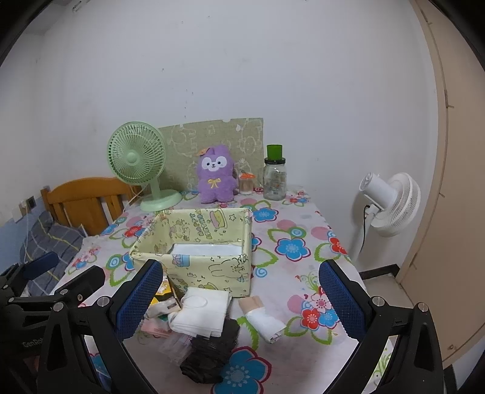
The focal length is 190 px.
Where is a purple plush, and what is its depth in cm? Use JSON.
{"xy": [218, 184], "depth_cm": 62.2}
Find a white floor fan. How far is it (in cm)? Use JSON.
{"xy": [394, 200], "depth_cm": 54.6}
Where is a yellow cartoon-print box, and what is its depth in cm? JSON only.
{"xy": [181, 238], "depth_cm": 40.9}
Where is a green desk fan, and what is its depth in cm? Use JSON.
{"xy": [137, 149], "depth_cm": 48.2}
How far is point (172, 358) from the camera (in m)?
0.167
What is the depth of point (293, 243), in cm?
41.7
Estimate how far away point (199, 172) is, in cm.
65.0
